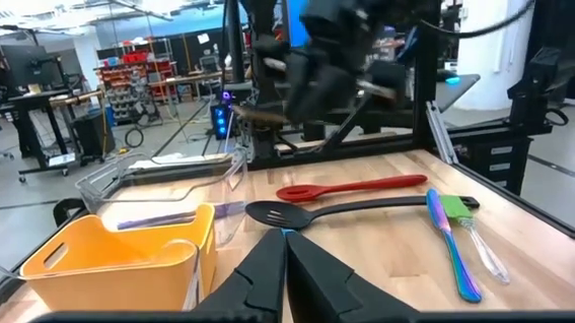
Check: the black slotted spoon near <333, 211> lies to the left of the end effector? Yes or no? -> no
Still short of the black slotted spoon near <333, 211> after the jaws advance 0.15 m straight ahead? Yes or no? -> yes
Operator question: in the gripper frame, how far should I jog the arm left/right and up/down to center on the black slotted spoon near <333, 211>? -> right: 0.108 m; down: 0.152 m
